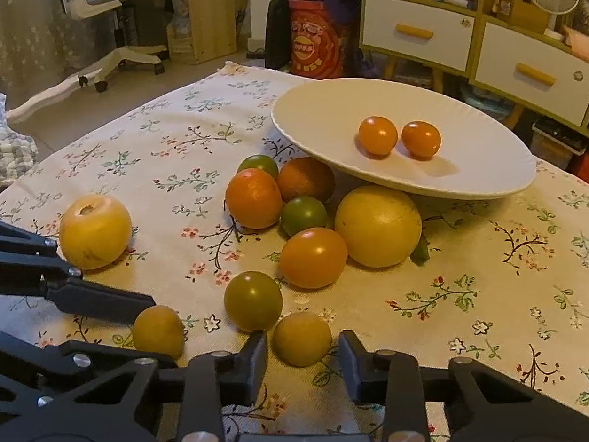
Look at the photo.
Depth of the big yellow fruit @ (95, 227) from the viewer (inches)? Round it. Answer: 7 inches
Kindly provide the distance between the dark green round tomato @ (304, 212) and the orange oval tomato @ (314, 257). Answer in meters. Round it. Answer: 0.04 meters
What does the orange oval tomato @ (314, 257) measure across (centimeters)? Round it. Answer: 3 centimeters
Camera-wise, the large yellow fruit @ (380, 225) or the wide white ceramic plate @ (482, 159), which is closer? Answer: the large yellow fruit
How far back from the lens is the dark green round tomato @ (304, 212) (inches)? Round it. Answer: 8 inches
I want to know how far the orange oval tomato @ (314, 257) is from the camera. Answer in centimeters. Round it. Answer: 18 centimeters
